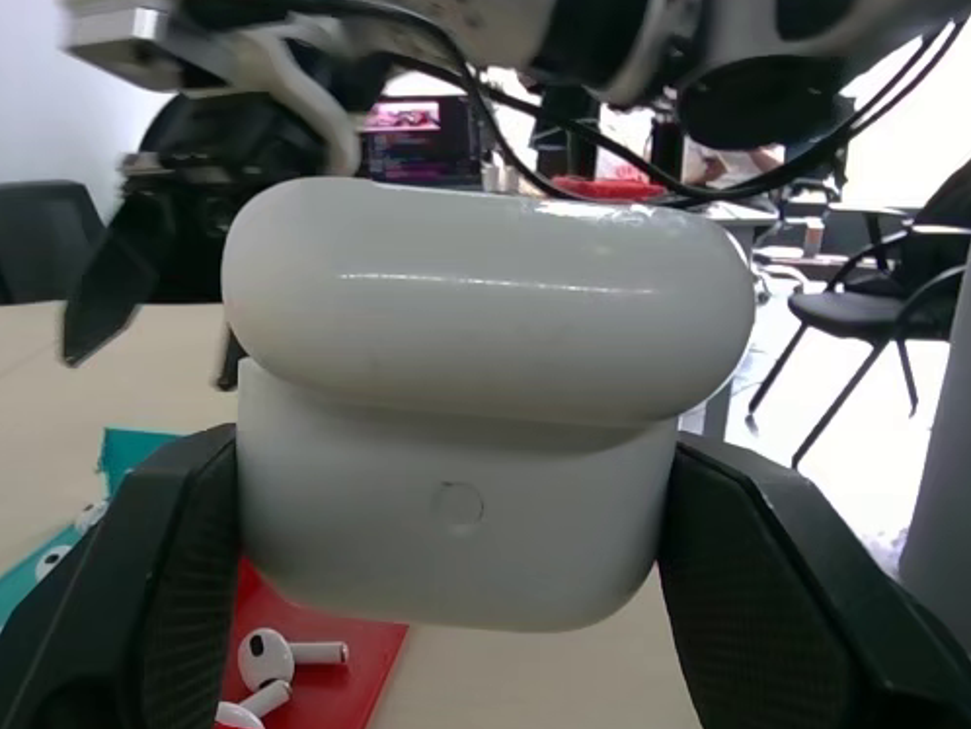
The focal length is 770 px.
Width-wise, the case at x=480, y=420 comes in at 4.9cm.
